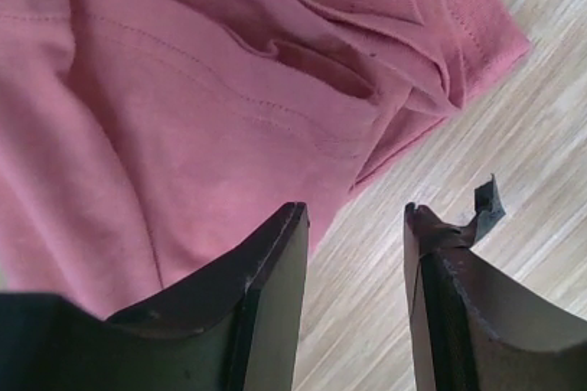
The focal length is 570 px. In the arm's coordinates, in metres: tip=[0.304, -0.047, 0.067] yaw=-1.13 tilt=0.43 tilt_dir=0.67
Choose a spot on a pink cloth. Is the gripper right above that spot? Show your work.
Pink cloth: at (133, 88)
Where the gripper would land: (368, 156)
Offset right in the image: about -0.077 m
Offset up in the image: about 0.020 m
Image right, in the arm's axes = (cos(yaw), sin(yaw)) = (cos(-1.13), sin(-1.13)) = (0.427, -0.904)
Image up, in the arm's axes = (-sin(yaw), cos(yaw)) = (0.904, 0.427)
Move = offset right * image right + offset up * image up = -0.077 * (0.427, -0.904) + 0.020 * (0.904, 0.427) = (-0.015, 0.078) m
Target = tip + move = (0.304, -0.047) + (-0.015, 0.078) = (0.289, 0.031) m
Length of the move = sqrt((-0.015)^2 + 0.078^2) = 0.079 m
Lined up (within 0.02 m)? 0.079 >= 0.02, so no
